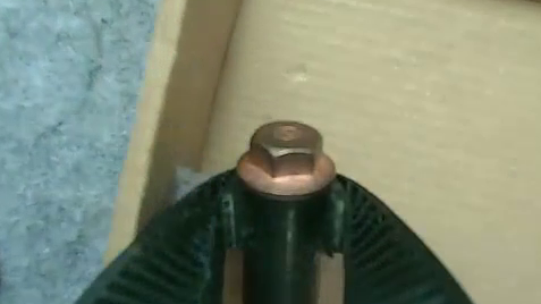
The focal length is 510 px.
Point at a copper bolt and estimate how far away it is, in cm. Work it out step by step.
Pixel: (285, 161)
Endpoints: (241, 158), (329, 158)
Apparent size = 329 − 241 = 88 px
Physical size ≈ 1.9 cm
Distance from the camera = focal length × physical size / apparent size = 510 × 1.9 / 88 = 11.0 cm
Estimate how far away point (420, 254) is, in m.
0.09
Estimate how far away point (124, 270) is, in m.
0.09
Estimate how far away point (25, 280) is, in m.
0.14
